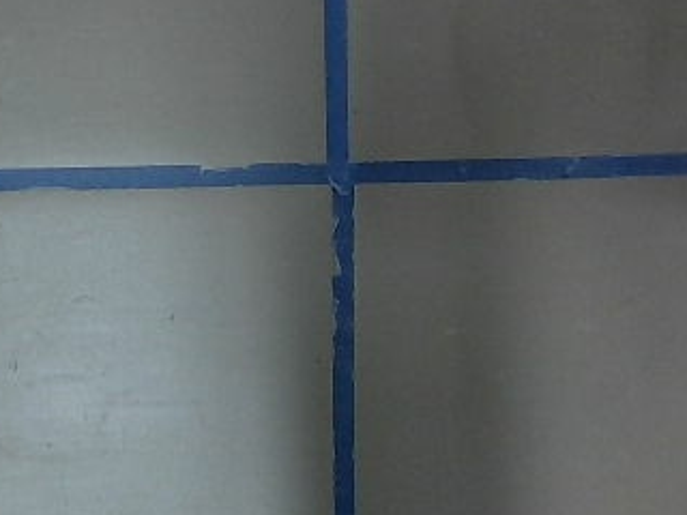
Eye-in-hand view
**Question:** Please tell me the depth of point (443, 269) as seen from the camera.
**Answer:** Close to 46.3 cm.

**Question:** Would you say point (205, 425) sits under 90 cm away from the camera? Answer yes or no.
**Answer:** yes

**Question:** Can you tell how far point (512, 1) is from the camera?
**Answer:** Depth: 44.8 cm.

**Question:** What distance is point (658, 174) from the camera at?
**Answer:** 46.6 cm.

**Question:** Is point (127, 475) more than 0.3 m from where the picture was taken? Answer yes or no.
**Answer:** yes

